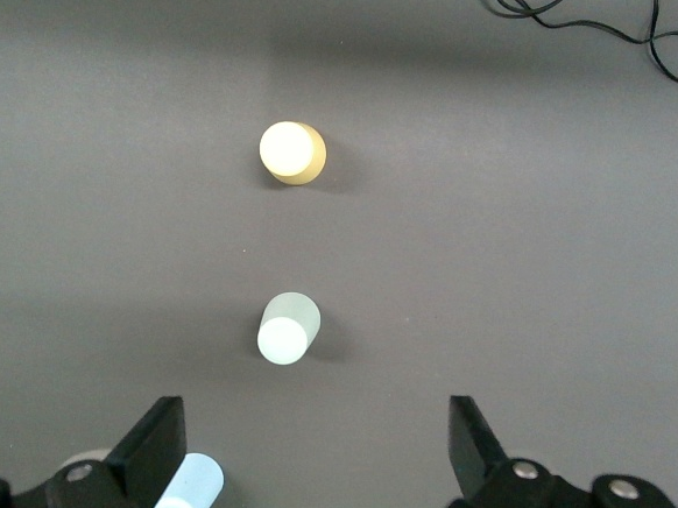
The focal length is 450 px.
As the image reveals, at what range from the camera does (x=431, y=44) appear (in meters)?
0.54

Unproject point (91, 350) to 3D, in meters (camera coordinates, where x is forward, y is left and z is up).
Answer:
(0.606, 0.336, -0.130)

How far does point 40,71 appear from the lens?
556mm

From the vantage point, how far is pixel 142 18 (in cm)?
54.5

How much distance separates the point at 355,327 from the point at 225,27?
16.09 inches

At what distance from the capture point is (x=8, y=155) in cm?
57.2

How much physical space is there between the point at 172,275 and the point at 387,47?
39.5 centimetres

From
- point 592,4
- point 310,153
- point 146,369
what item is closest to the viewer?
point 310,153

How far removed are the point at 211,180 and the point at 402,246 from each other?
0.842 feet

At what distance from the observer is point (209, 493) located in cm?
58.5

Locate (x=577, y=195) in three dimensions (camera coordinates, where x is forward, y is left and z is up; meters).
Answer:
(0.562, -0.298, 0.074)

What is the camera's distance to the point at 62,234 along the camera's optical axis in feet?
1.92

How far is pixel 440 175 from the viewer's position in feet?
1.85

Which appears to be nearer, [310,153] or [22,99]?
[310,153]

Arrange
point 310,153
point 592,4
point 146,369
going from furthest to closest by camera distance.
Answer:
point 146,369 → point 592,4 → point 310,153

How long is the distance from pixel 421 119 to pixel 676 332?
43.3 centimetres

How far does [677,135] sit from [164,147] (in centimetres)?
63.5

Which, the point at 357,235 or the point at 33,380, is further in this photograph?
the point at 33,380

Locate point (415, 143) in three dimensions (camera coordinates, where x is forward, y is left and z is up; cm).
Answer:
(55.8, -9.4, 13.6)

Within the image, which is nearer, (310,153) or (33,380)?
(310,153)

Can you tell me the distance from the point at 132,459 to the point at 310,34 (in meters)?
0.53

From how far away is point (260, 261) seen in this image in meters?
0.58

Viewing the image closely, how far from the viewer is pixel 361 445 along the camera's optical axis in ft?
2.02
